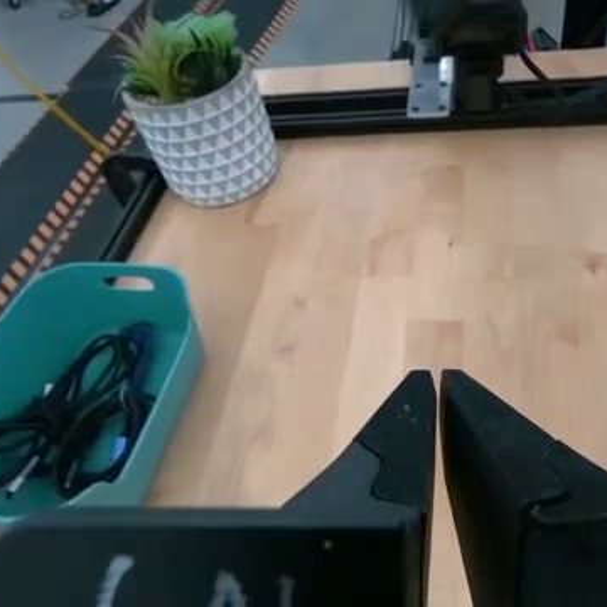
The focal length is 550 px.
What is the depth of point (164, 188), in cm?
63.1
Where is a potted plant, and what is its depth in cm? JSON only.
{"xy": [189, 90], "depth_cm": 52.1}
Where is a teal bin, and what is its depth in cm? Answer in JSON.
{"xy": [78, 304], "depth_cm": 46.0}
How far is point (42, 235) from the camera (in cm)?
196.4
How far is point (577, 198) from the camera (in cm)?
54.3
